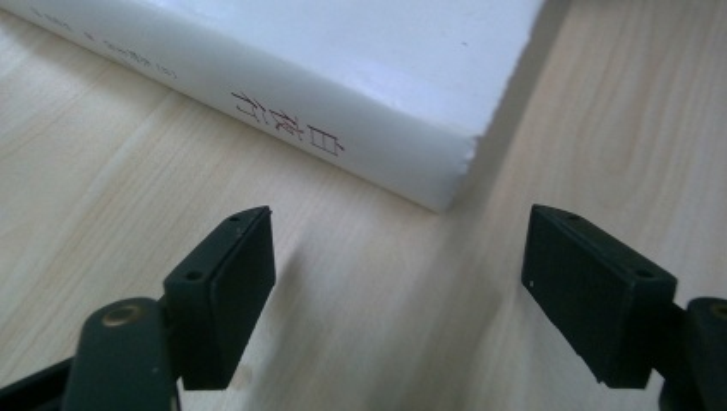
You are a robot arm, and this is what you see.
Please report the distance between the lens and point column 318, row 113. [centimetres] 10.6 centimetres, roughly.
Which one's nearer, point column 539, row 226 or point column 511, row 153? Point column 539, row 226 is closest.
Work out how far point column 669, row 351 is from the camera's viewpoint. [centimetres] 6.4 centimetres.
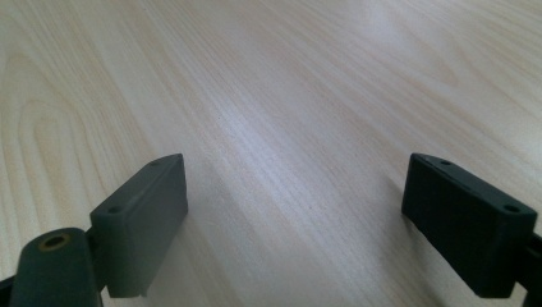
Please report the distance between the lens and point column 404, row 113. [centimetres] 12.3 centimetres, roughly.
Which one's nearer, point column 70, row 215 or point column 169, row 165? Point column 169, row 165 is closest.
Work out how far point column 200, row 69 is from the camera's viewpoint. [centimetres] 13.6 centimetres.
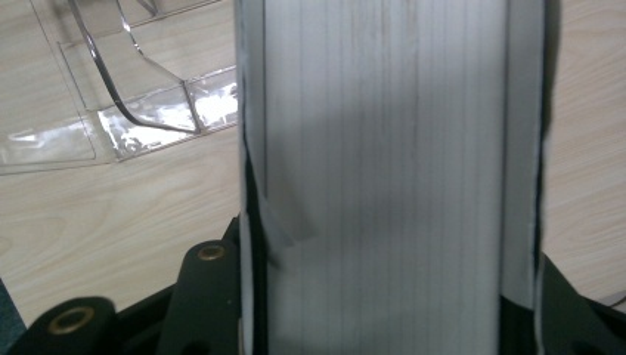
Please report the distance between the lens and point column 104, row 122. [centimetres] 26.8 centimetres, roughly.
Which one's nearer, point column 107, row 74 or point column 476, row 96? Point column 476, row 96 is closest.
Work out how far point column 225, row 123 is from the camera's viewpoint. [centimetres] 27.5 centimetres.
